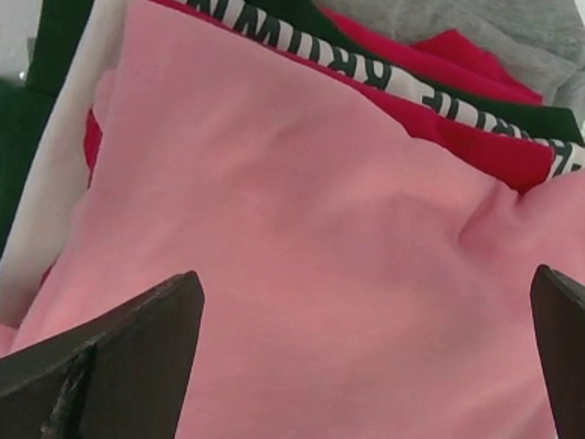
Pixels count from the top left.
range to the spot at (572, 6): 32.1 centimetres
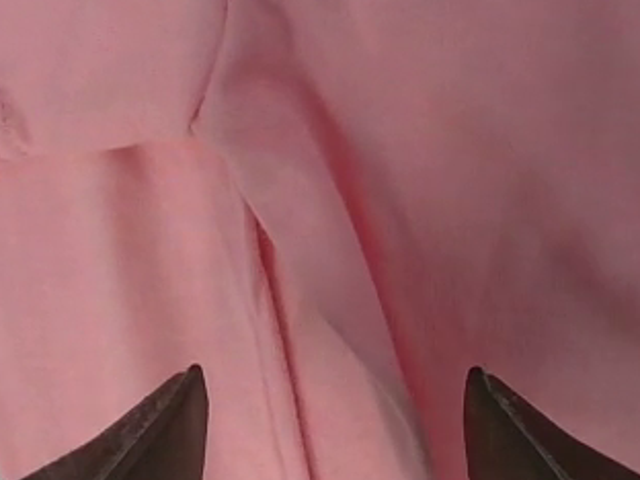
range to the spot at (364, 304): 16.0 centimetres
